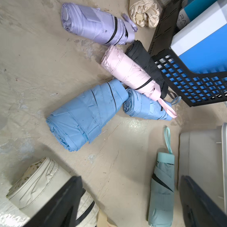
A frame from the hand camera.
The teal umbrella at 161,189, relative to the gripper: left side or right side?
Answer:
Pretty sure it's right.
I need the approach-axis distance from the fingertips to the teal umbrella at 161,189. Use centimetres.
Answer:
14.5 cm in the pointing direction.
